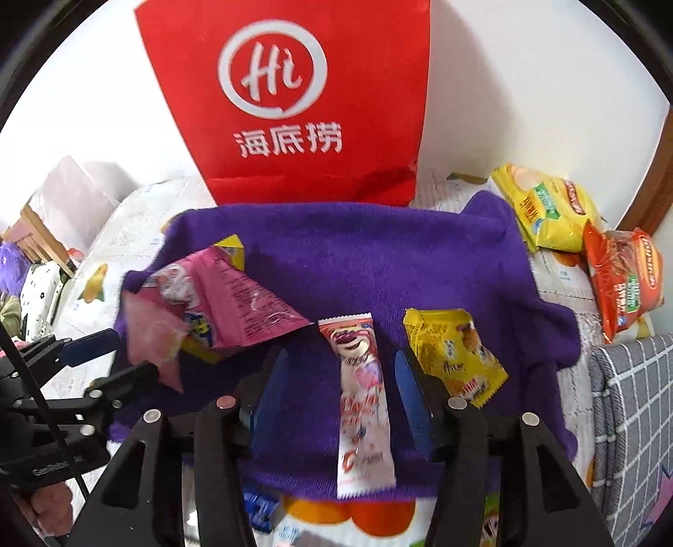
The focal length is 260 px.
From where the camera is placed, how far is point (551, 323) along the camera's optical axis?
0.135 meters

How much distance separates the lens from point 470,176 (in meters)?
0.297

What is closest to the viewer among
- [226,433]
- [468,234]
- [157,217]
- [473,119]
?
[226,433]

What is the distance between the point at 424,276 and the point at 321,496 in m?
0.175

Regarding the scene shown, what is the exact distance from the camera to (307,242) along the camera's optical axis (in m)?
0.226

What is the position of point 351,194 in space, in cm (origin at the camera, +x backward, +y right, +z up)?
(-23.1, 0.9, 8.6)

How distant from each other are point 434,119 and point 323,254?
21.8 cm

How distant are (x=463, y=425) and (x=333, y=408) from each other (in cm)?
10.7

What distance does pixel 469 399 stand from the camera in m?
0.125

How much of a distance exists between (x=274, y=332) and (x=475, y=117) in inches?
12.64

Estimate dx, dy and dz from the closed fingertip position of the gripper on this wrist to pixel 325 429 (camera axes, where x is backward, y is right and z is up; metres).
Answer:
(-0.018, -0.011, -0.055)

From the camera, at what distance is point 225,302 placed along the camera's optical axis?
158 millimetres

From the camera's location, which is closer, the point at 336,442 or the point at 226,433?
the point at 226,433

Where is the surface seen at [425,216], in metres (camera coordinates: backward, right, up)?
(-0.204, 0.071, 0.059)

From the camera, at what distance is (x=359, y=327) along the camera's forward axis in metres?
0.170

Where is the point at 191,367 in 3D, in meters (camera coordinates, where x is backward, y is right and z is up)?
(-0.163, -0.112, -0.060)

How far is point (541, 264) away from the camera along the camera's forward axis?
212 millimetres

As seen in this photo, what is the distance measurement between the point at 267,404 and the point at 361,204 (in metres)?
0.176

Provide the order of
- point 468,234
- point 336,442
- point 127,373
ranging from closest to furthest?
point 127,373 < point 336,442 < point 468,234

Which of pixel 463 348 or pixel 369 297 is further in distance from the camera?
pixel 369 297

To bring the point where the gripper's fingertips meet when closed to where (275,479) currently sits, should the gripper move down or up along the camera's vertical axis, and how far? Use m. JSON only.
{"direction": "down", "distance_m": 0.065}

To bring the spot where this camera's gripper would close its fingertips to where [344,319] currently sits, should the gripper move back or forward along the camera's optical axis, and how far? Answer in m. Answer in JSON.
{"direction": "forward", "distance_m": 0.055}

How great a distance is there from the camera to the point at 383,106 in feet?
0.504

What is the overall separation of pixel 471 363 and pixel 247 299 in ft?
0.474

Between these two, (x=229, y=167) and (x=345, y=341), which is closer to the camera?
(x=345, y=341)

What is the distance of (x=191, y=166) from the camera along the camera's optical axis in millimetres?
337

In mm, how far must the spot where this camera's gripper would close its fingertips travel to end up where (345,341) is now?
27
